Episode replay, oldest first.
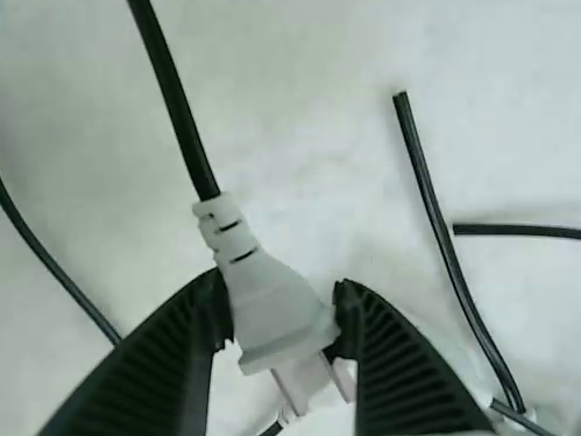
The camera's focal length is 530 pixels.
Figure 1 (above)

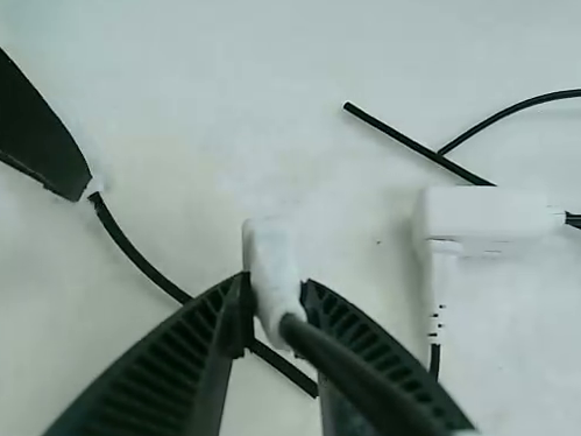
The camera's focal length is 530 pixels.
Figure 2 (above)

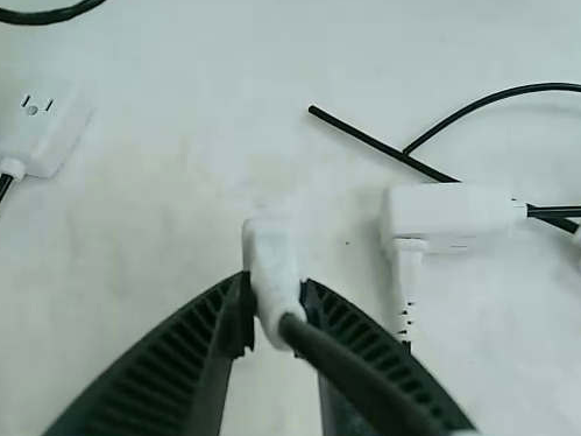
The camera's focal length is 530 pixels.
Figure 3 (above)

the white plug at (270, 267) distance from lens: 13.6 cm.
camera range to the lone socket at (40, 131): 25.8 cm.
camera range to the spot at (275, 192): 24.9 cm.
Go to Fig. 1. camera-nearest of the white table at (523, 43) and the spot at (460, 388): The spot at (460, 388).
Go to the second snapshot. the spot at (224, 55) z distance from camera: 29.7 cm.
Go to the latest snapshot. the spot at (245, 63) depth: 29.5 cm.
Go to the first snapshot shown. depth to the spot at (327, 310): 12.6 cm.
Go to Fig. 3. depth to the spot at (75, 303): 22.6 cm.
